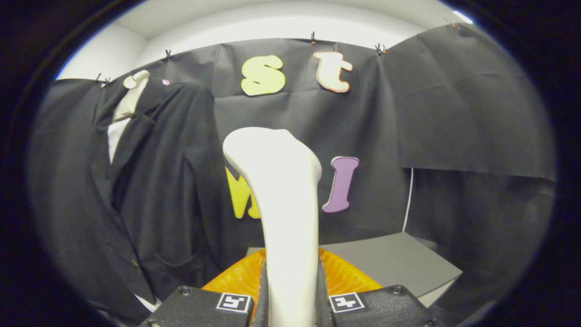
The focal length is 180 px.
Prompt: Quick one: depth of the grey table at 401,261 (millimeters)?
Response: 319

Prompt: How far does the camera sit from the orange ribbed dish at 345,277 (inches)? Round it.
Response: 3

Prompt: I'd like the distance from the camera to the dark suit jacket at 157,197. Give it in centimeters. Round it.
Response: 24

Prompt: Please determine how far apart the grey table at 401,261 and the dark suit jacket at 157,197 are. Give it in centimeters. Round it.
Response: 56

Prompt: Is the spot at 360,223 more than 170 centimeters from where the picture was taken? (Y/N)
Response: N

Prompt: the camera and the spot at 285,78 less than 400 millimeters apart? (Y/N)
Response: N

